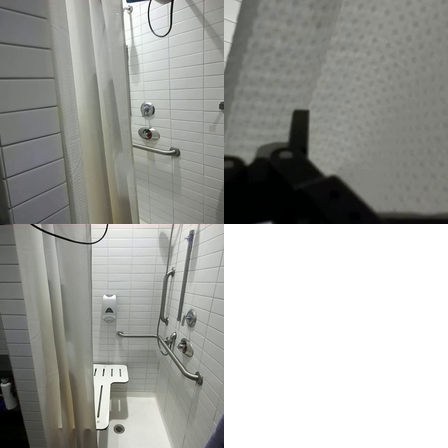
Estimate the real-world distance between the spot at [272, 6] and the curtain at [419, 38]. 9 centimetres
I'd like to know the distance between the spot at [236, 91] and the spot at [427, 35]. 11 centimetres
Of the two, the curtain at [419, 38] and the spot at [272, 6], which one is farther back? The curtain at [419, 38]
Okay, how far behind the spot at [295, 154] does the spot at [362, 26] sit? 8 centimetres
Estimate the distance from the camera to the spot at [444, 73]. 20 centimetres
